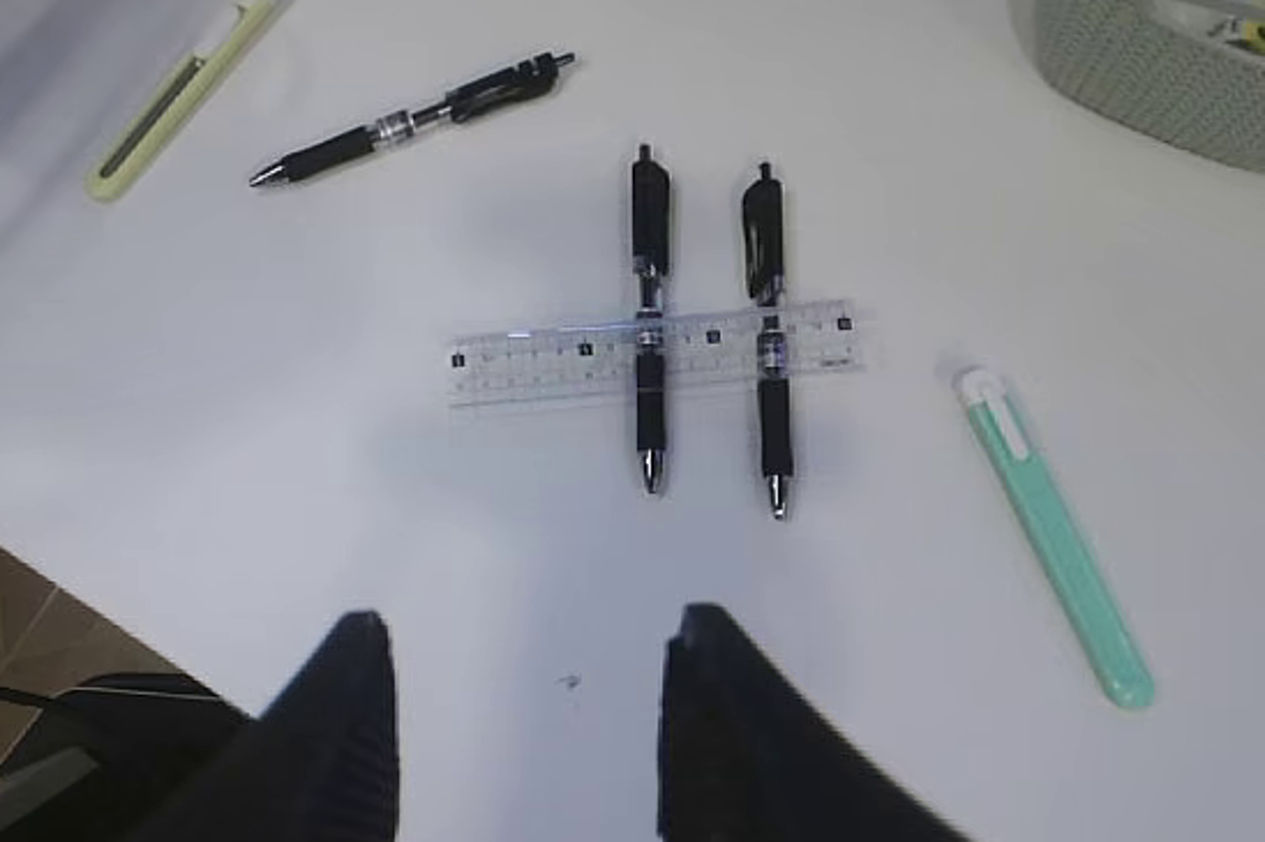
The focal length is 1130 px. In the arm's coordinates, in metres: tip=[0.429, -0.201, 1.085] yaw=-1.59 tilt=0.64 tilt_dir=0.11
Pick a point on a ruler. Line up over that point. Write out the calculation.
Ruler: at (564, 361)
Spot straight below the gripper: (584, 642)
Offset right in the image: about -0.006 m
Offset up in the image: about 0.108 m
Image right, in the arm's axes = (cos(yaw), sin(yaw)) = (cos(-1.59), sin(-1.59)) = (-0.019, -1.000)
Image up, in the arm's axes = (-sin(yaw), cos(yaw)) = (1.000, -0.019)
Move = offset right * image right + offset up * image up = -0.006 * (-0.019, -1.000) + 0.108 * (1.000, -0.019) = (0.108, 0.004) m
New position = tip + move = (0.429, -0.201) + (0.108, 0.004) = (0.537, -0.197) m
Length of the move = sqrt(0.108^2 + 0.004^2) = 0.108 m
Lined up before the move (within 0.02 m)? 0.108 >= 0.02, so no
